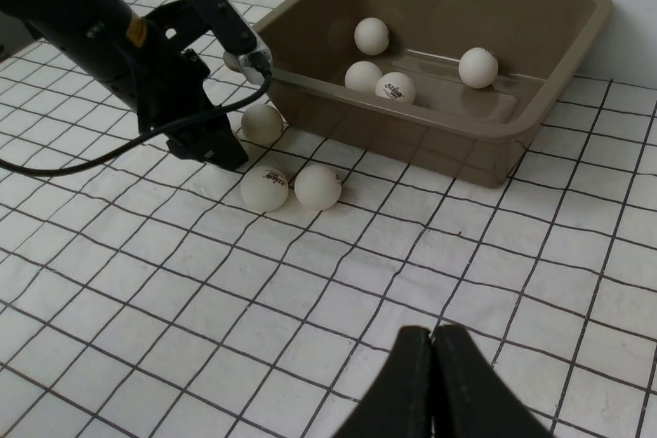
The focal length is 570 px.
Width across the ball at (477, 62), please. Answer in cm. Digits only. 4.1
